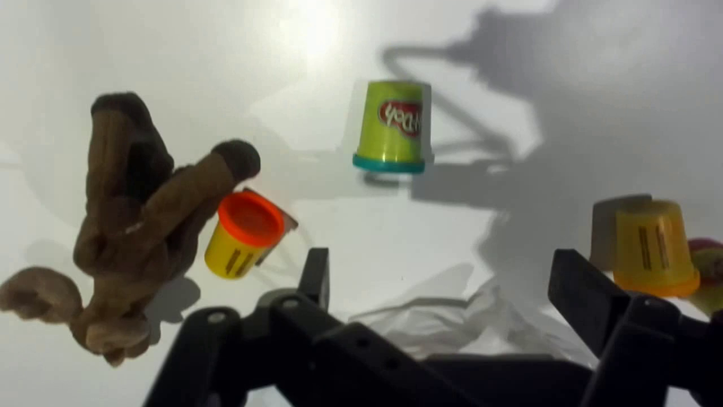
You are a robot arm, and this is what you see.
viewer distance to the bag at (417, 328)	34.8 centimeters
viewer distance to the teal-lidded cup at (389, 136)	27.4 centimeters
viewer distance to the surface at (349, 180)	33.4 centimeters
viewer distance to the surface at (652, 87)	28.2 centimeters
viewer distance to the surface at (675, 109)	28.6 centimeters
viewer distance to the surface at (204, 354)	9.4 centimeters
